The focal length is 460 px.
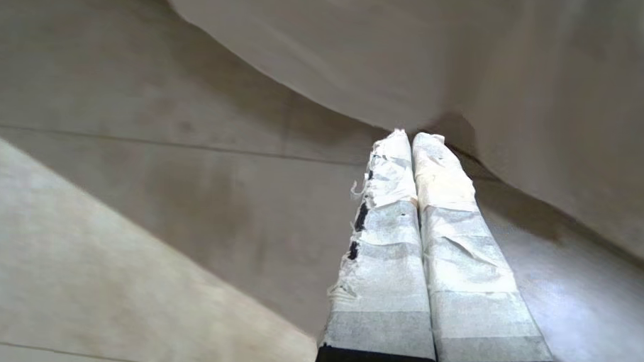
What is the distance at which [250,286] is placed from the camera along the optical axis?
693 millimetres

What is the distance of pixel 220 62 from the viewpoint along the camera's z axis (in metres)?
0.74

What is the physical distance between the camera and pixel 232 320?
691 mm

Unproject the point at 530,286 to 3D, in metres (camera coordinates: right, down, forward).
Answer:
(0.303, 0.154, 0.638)

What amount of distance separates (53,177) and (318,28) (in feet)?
1.92

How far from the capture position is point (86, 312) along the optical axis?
0.72m

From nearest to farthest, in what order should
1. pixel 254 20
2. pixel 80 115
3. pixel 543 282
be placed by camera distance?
pixel 254 20 < pixel 543 282 < pixel 80 115

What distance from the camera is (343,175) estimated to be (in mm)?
691

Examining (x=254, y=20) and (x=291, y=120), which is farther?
(x=291, y=120)

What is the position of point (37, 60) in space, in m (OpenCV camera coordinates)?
(-0.455, -0.195, 0.790)

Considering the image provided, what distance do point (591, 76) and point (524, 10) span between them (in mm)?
64

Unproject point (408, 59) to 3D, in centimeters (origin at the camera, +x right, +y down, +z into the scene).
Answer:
(6.3, -8.9, 33.0)

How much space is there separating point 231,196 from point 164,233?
0.11 meters

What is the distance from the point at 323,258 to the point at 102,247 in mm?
333

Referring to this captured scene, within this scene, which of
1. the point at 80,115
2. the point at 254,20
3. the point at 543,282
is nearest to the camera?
the point at 254,20

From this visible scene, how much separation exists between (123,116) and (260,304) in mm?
362

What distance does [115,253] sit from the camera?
723mm

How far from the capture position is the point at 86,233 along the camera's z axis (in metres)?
0.73

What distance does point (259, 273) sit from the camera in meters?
0.69

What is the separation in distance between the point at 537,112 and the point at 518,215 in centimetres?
36.9

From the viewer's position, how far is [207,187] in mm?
716

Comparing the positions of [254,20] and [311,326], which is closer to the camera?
[254,20]
